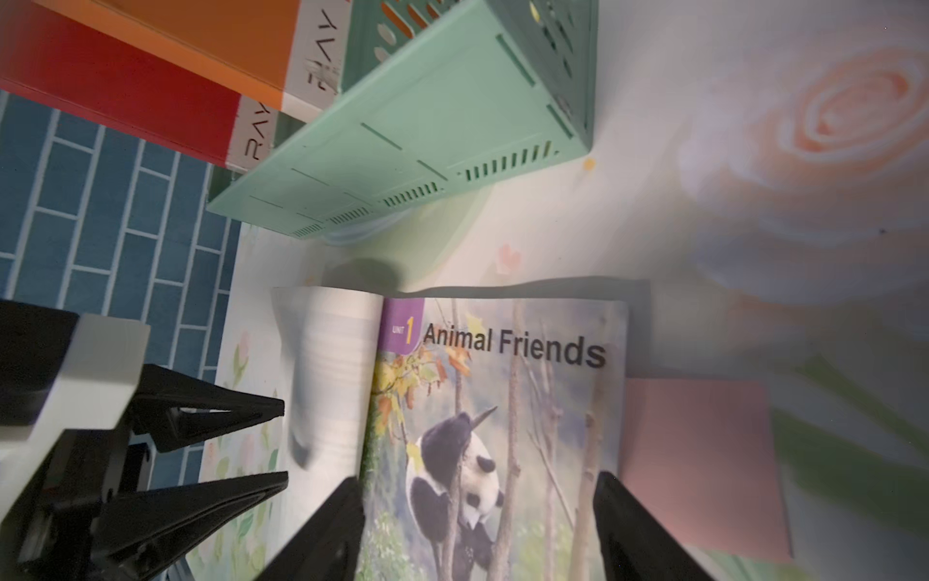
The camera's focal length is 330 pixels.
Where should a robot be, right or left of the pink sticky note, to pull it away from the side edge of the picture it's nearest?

Left.

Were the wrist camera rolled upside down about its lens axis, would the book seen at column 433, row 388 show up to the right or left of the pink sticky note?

Right.

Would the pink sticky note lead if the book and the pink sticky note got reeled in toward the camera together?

Yes.

